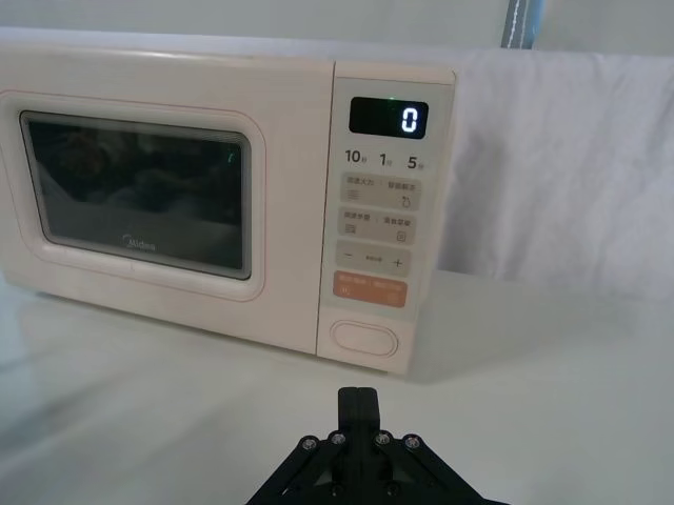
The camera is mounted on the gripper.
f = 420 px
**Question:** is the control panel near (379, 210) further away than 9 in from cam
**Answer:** Yes

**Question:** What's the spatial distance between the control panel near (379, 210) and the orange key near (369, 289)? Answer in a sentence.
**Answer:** Measured point to point, the control panel near (379, 210) and the orange key near (369, 289) are 66 mm apart.

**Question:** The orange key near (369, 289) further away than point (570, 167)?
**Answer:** No

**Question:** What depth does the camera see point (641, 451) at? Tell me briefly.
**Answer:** The camera is separated from point (641, 451) by 315 mm.

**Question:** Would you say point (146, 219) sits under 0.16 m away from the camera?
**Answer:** No

